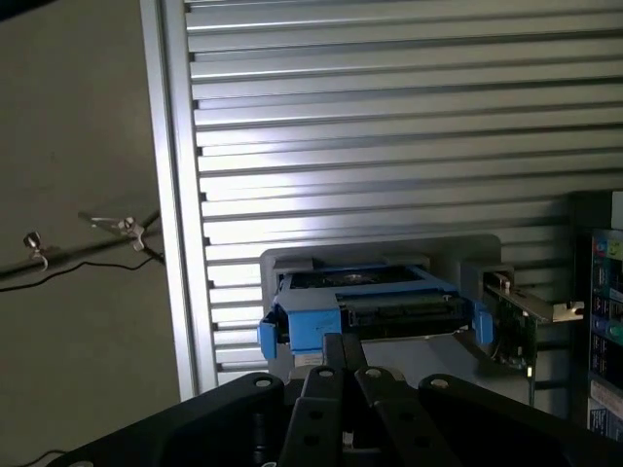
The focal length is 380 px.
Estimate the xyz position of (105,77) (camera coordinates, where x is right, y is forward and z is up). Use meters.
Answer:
(-0.645, 1.190, 0.504)

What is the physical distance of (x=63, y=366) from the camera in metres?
1.270

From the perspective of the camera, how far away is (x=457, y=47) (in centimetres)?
33.1

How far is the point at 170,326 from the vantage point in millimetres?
1260

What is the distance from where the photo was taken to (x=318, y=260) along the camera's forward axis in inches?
13.46

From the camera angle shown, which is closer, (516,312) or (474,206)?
(516,312)

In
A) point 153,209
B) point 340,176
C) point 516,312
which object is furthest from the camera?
point 153,209

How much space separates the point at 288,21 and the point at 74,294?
48.94 inches

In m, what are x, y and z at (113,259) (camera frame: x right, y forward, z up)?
(-0.637, 1.226, -0.070)

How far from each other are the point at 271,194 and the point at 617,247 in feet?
0.946

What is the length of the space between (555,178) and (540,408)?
0.724 feet

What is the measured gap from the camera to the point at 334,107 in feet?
1.100

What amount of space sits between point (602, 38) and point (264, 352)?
389 millimetres

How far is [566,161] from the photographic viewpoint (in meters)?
0.344

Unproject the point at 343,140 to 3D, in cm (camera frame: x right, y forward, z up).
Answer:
(2.8, 33.8, 8.6)

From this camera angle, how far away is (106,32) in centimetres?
117.6

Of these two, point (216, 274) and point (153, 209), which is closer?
point (216, 274)

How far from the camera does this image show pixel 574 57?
0.334 m

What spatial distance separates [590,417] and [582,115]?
277mm

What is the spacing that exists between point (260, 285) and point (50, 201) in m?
1.202

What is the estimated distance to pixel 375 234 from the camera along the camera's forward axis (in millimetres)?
348

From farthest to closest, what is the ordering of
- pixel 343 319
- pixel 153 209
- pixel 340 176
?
pixel 153 209, pixel 340 176, pixel 343 319

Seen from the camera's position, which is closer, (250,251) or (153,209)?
(250,251)
